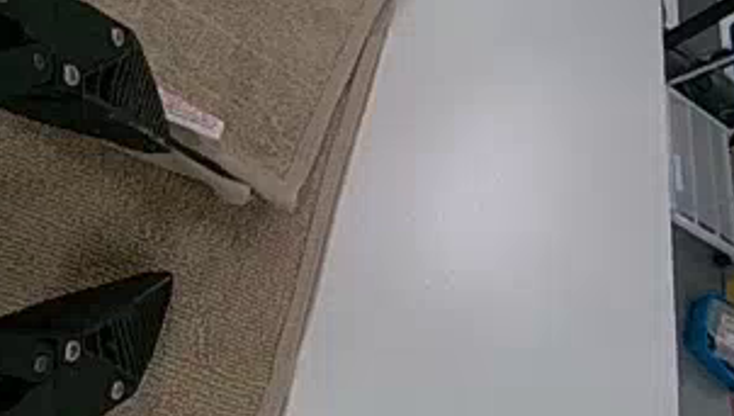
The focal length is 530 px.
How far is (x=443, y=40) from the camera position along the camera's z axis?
0.328 metres

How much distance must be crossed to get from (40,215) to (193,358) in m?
0.074

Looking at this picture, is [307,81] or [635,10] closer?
[307,81]

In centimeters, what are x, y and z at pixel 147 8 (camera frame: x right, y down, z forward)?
(-9.2, -8.4, 21.8)

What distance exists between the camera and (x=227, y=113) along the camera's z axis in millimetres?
221

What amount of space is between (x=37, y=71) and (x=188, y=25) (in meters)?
0.108

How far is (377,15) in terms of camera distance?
28.8 centimetres

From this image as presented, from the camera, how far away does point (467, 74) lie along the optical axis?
33.0 cm

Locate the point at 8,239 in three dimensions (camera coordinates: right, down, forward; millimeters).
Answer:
(-122, 11, 176)

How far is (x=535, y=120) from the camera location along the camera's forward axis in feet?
1.147

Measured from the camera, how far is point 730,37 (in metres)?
2.470

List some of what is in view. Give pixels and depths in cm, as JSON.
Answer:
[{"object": "towel", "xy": [234, 285], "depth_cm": 20.9}]

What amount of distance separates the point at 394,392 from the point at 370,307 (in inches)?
1.58

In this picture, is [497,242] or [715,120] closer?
[497,242]

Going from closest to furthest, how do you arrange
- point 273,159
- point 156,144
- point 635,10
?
point 156,144 < point 273,159 < point 635,10

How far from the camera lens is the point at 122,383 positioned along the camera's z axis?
0.476 ft

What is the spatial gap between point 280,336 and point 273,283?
0.022 m

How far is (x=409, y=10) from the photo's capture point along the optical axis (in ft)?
1.050
